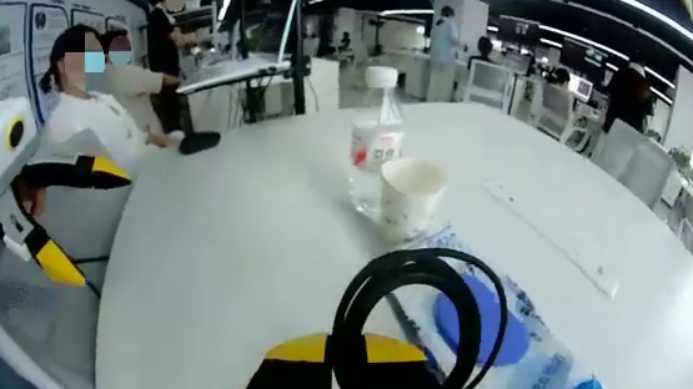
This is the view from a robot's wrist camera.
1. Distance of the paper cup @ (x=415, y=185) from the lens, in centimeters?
Approximately 26.8 cm
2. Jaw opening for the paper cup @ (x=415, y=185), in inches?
Approximately 2.2 in
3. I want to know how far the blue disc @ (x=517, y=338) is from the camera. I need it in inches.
Approximately 7.1 in
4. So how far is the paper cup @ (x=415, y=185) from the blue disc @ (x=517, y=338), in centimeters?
Approximately 18.7 cm
